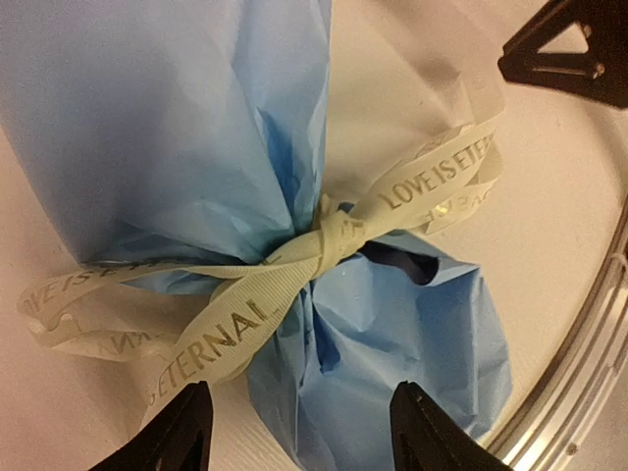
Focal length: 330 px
The gripper lines up with the cream-white lettered fabric ribbon near x=454, y=171 by moving to the right.
To reach the knot near x=343, y=235, the cream-white lettered fabric ribbon near x=454, y=171 would have to move horizontally in the image, toward the left.
